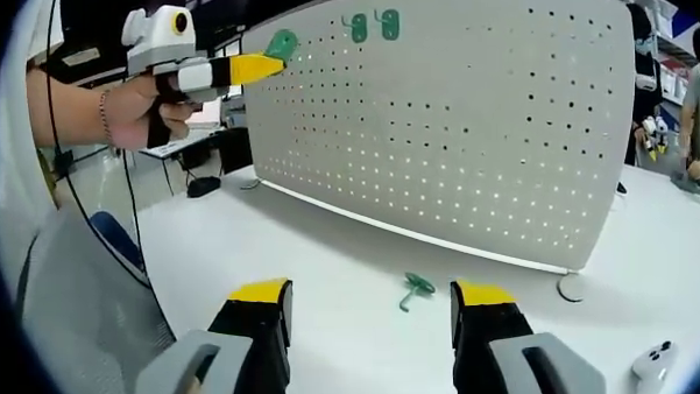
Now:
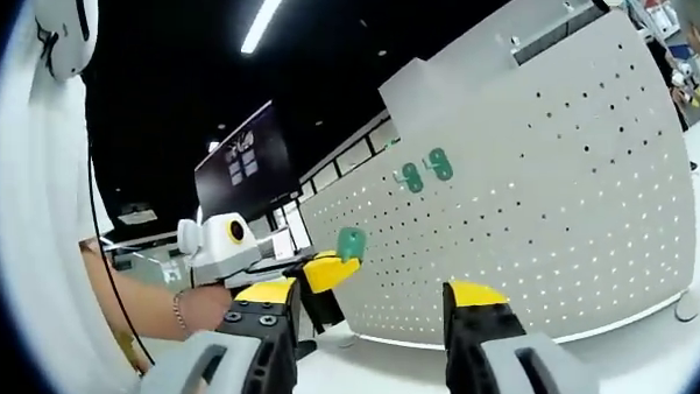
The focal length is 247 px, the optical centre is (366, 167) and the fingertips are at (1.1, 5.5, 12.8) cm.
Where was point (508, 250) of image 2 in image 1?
[422, 146]
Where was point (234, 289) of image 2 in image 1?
[159, 75]
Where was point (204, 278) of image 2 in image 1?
[136, 67]
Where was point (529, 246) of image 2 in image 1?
[442, 151]
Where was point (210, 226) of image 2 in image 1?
[157, 15]
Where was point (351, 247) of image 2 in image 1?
[280, 49]
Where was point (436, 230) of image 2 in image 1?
[363, 93]
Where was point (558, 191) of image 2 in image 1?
[488, 115]
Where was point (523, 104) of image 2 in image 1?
[492, 10]
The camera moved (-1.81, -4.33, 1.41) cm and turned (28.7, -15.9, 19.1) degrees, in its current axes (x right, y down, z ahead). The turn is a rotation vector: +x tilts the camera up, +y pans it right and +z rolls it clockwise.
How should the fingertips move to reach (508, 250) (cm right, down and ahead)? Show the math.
Same point in image 1: (422, 146)
Lens distortion: too large to triangulate
Depth ≈ 26.5 cm
Right of the camera ≈ 18.0 cm
Down from the camera ≈ 10.5 cm
Offset = (right, down, depth) - fingertips = (18.0, 10.5, 26.5) - (1.1, 5.5, 12.8) = (16.9, 5.0, 13.7) cm
Between the fingers? no
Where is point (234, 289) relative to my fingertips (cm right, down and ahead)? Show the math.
Same point in image 1: (159, 75)
Lens distortion: too large to triangulate
Depth ≈ 19.1 cm
Right of the camera ≈ -12.7 cm
Down from the camera ≈ 11.7 cm
Offset = (right, down, depth) - fingertips = (-12.7, 11.7, 19.1) - (1.1, 5.5, 12.8) = (-13.8, 6.2, 6.3) cm
Between the fingers? no
